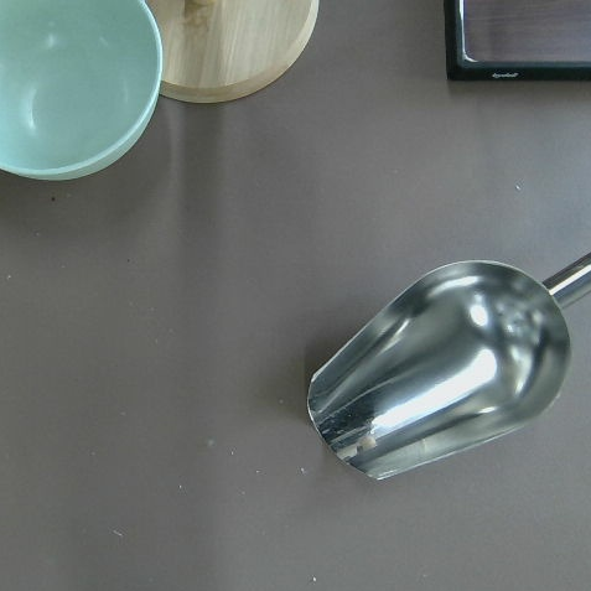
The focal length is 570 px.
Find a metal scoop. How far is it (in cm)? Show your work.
Location: (441, 371)
Edge pixels: (439, 268), (500, 436)
Apparent span = √((500 - 439)² + (436 - 268)²) = 179 px
Actual span ≈ 10.4 cm
Distance from the camera = focal length · actual span / apparent span = 570 · 10.4 / 179 = 33.1 cm
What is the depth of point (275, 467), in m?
0.351
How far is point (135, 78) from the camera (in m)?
0.356
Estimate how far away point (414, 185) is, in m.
0.372
